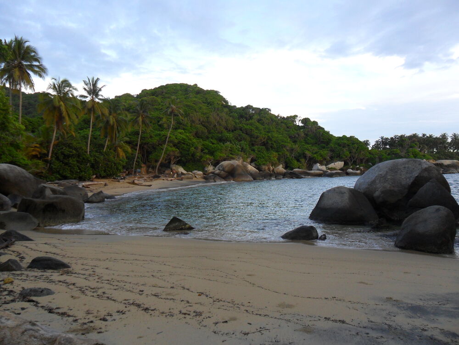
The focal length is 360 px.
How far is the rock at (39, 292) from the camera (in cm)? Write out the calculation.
Endpoints: (19, 294), (54, 292)
Actual span ~ 44.2 cm
Apparent span = sqrt((54 - 19)**2 + (294 - 292)**2) = 35 px
Distance = focal length * actual span / apparent span = 360 * 44.2 / 35 = 454.6 cm
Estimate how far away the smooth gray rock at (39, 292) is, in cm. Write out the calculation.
Endpoints: (19, 294), (54, 292)
Actual span ~ 44.2 cm
Apparent span = sqrt((54 - 19)**2 + (294 - 292)**2) = 35 px
Distance = focal length * actual span / apparent span = 360 * 44.2 / 35 = 454.6 cm
